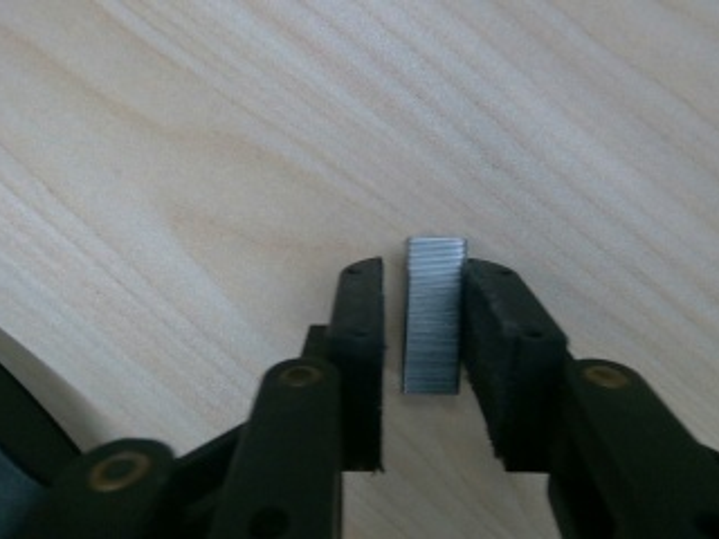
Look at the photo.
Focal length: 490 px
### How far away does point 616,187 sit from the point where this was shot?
From the lens, point 616,187 is about 4.5 inches away.

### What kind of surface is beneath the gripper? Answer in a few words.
A pale wood-grain surface

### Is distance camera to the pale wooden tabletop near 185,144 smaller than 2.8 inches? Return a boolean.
False

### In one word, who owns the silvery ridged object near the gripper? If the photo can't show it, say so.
Unknown

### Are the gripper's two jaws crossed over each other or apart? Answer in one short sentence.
The two jaws are apart.

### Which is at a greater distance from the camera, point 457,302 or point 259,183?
From the camera's viewpoint, the farther of point 457,302 and point 259,183 is point 259,183.

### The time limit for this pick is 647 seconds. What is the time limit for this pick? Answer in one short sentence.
The time limit for this pick is 647 seconds.

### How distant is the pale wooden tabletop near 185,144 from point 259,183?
Measured point to point, point 259,183 and the pale wooden tabletop near 185,144 are 0.8 inches apart.

